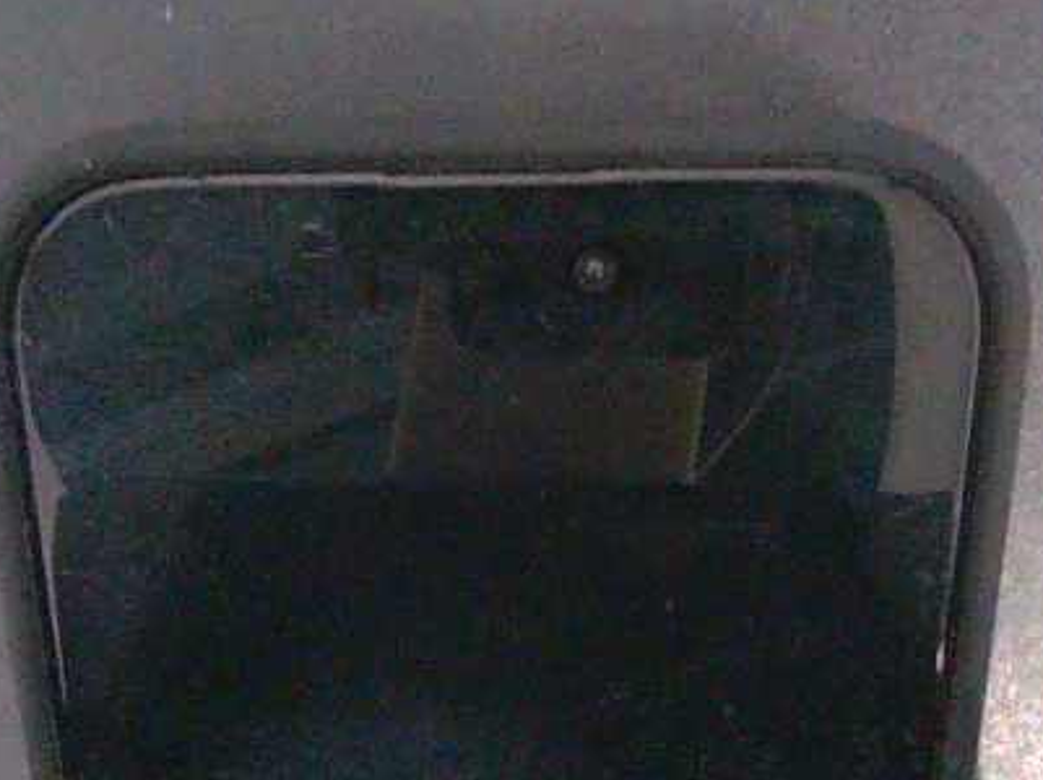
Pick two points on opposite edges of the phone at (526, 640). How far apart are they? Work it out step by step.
Actual size ≈ 7.5 cm
Edges: (58, 640), (945, 640)
Size in the image = 945 − 58 = 887 px
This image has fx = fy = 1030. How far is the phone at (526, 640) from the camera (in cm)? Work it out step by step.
Distance from the camera = focal length × actual size ÷ size in the image = 1030 × 7.5 ÷ 887 = 8.7 cm
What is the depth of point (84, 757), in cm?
9.1
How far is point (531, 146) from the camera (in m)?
0.07
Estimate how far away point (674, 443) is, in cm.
8.2
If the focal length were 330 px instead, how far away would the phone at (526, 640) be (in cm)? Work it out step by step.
Distance from the camera = focal length × actual size ÷ size in the image = 330 × 7.5 ÷ 887 = 2.8 cm
